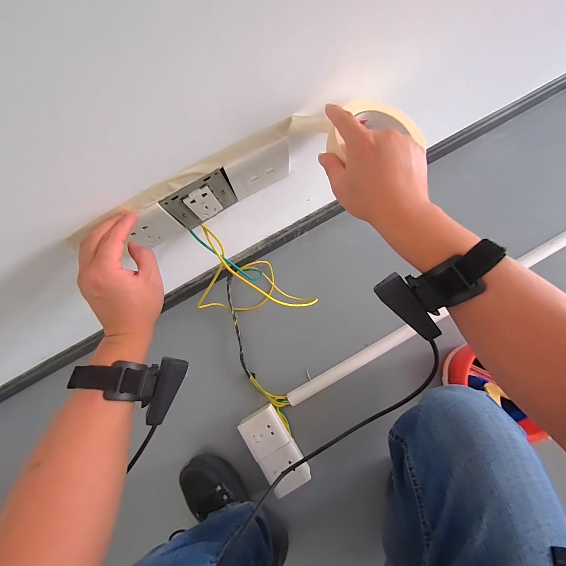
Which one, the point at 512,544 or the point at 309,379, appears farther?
the point at 309,379

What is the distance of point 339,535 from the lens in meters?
0.607

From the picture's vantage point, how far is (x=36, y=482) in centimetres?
20.9

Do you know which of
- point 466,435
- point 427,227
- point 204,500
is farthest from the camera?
point 204,500

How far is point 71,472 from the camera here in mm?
217

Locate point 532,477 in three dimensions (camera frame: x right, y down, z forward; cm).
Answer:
(25.7, 20.1, 27.8)

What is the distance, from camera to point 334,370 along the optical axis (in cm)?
66.2

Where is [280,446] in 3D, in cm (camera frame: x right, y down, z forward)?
(-0.5, 36.0, 59.3)

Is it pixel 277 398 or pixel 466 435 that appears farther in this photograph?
pixel 277 398

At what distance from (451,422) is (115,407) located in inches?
13.91

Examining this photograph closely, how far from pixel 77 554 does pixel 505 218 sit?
1.221 metres

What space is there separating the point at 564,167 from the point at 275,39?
97.3 centimetres

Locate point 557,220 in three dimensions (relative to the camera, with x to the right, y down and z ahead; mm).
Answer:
(884, -201, 867)

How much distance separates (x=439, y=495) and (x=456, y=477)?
3.3 centimetres

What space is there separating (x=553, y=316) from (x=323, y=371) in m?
0.514

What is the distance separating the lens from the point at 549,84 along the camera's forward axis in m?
0.762

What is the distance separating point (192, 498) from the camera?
1.923 ft

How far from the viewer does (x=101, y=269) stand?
257 millimetres

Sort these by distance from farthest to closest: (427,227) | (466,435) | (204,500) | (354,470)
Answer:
(354,470) → (204,500) → (466,435) → (427,227)

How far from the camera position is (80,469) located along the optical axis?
0.220 meters

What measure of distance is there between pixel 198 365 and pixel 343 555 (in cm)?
53.5

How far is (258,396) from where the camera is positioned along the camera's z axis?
65.4 cm
